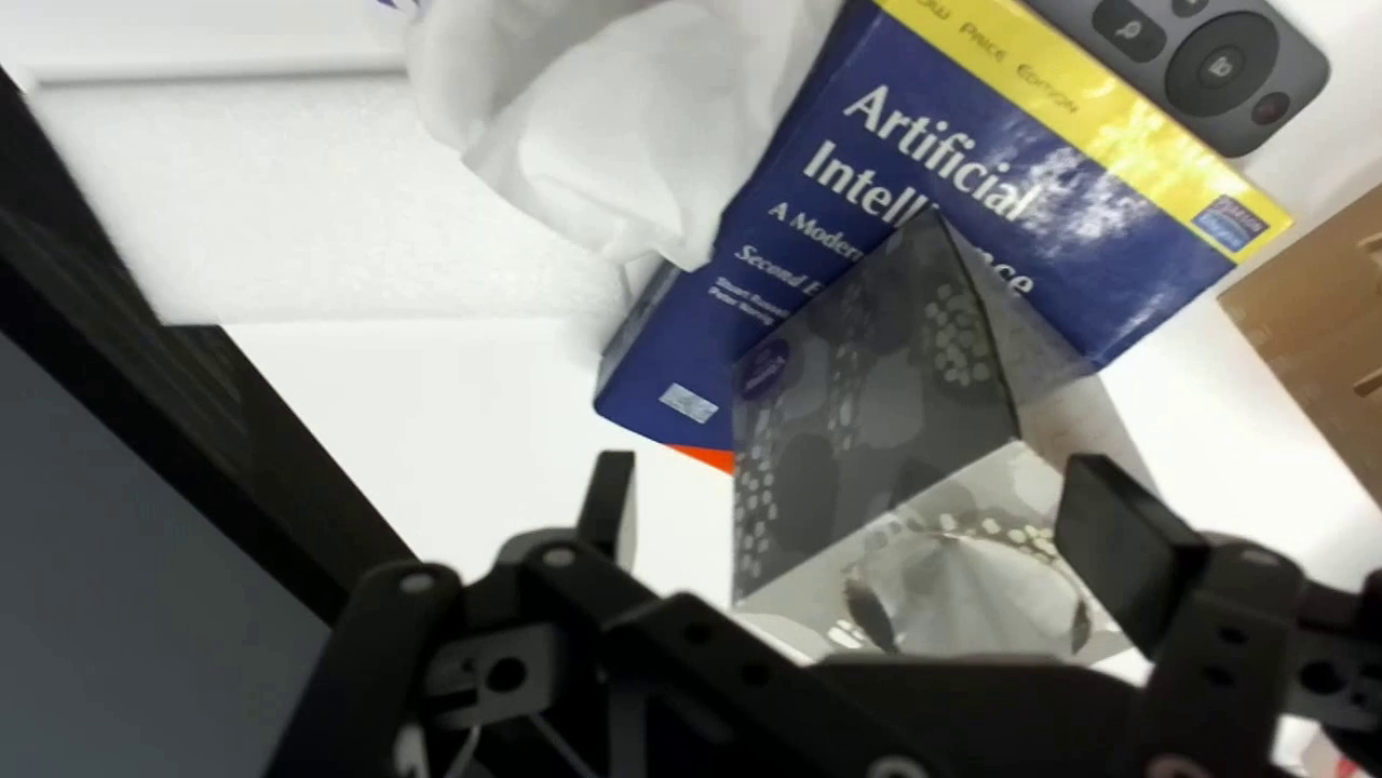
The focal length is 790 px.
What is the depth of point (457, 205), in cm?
34.5
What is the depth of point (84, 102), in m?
0.326
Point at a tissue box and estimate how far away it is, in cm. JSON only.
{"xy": [919, 398], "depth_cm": 23.0}
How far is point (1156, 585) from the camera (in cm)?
12.8
